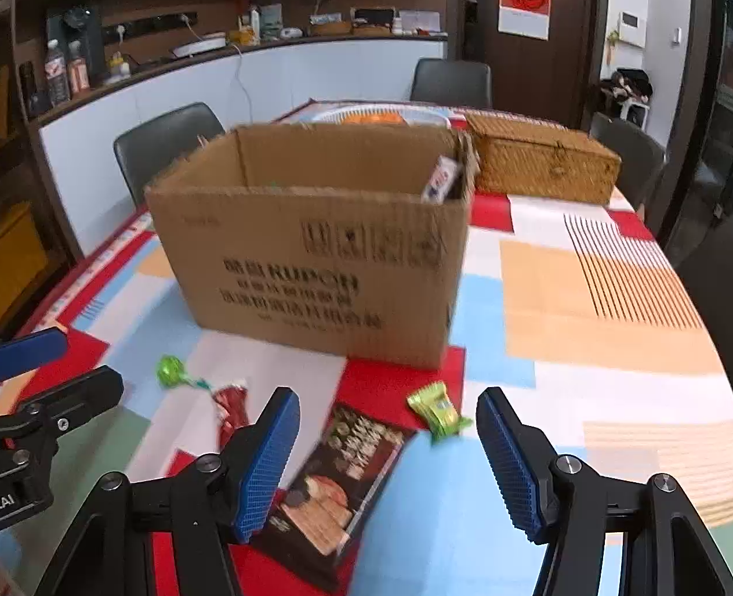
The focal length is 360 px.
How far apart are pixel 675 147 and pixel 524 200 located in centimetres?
155.0

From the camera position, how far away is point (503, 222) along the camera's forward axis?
1.447 feet

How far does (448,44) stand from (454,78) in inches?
19.19

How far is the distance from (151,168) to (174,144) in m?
0.103

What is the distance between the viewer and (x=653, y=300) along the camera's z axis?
31.8 centimetres

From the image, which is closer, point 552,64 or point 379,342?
point 379,342

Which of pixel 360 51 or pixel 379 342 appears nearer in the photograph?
pixel 379 342

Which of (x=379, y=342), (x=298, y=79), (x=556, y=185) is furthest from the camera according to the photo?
(x=298, y=79)

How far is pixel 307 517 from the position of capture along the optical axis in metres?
0.179

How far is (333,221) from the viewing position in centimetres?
19.5

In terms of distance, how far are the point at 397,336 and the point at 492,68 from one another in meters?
2.330

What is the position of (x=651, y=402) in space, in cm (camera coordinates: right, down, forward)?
(24.4, 9.1, 22.6)

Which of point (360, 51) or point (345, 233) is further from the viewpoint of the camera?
point (360, 51)

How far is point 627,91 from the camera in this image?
4.390ft

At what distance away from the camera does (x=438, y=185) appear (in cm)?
27.3

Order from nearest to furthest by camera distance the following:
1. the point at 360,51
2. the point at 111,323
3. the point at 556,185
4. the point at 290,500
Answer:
1. the point at 290,500
2. the point at 111,323
3. the point at 556,185
4. the point at 360,51

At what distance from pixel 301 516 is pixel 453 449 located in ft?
0.360

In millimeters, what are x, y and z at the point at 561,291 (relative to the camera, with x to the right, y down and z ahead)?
(204, -7, 338)

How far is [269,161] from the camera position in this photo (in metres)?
0.332

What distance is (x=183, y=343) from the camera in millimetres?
304

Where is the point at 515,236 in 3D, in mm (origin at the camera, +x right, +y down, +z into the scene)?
(187, -78, 417)

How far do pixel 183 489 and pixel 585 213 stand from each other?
58.2cm

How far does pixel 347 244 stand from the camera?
0.204m
